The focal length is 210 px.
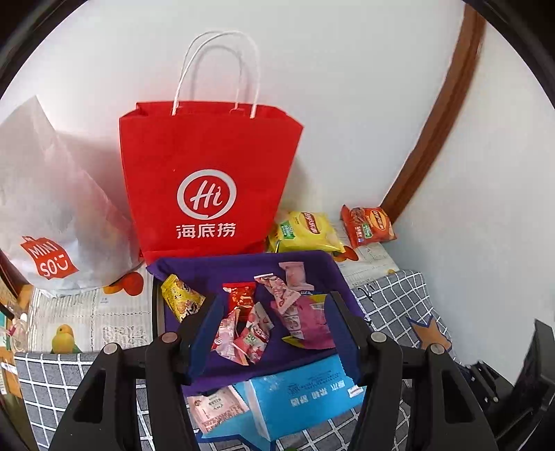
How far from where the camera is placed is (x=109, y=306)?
0.27 m

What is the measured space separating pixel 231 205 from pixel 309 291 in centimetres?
20.4

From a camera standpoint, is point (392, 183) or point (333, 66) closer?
point (333, 66)

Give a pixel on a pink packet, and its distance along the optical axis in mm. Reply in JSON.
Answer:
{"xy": [219, 406], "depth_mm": 204}

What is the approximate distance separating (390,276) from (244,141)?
45.3 centimetres

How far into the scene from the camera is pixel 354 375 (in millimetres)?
66

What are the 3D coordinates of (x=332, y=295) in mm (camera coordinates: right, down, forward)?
(31, 29, 110)

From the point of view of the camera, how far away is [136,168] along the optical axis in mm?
211

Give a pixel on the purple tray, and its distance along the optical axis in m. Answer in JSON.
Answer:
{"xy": [215, 274], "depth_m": 0.364}

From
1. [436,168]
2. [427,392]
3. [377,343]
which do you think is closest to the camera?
[427,392]

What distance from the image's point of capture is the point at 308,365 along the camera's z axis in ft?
0.81

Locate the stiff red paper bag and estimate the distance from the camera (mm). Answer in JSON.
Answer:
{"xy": [208, 180], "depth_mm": 266}

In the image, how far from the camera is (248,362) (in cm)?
26.2

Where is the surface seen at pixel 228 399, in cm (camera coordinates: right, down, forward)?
(-5.9, 20.7, 22.0)

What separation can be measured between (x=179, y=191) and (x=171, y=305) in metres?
0.17

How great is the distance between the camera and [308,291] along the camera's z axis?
376 mm

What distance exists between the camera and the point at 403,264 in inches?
24.72

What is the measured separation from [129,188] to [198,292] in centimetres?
20.1

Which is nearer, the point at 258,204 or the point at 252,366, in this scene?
the point at 252,366

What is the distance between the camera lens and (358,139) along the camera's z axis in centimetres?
42.4
